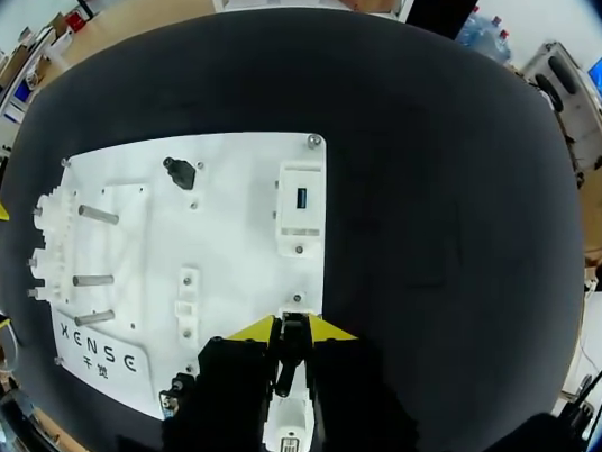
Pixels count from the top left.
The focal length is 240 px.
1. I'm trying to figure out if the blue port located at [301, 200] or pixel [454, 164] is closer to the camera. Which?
Comparing the blue port located at [301, 200] with pixel [454, 164], the nearer to the camera is the blue port located at [301, 200].
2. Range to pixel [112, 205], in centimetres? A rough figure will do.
Pixel [112, 205] appears at a camera distance of 16 cm.
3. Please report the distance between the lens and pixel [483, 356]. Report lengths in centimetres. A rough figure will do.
Pixel [483, 356] is at a depth of 15 cm.
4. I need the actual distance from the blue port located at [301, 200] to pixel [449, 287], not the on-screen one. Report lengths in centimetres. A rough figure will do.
A string stretched from the blue port located at [301, 200] to pixel [449, 287] would measure 14 cm.
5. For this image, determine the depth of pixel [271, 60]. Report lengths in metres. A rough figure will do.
The range from the camera to pixel [271, 60] is 0.19 m.
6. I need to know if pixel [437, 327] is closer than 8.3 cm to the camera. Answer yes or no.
No.
